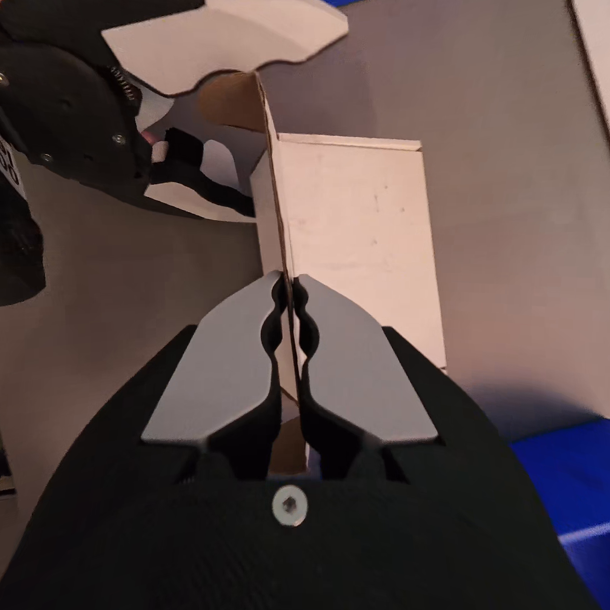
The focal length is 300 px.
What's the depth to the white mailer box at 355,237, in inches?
6.9 inches.
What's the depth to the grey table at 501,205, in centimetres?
26.2 centimetres.
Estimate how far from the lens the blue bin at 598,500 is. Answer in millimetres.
181 millimetres.
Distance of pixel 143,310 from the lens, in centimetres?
24.3 centimetres.
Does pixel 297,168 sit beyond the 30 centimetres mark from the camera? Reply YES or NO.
NO.
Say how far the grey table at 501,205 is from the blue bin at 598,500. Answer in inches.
8.3 inches.
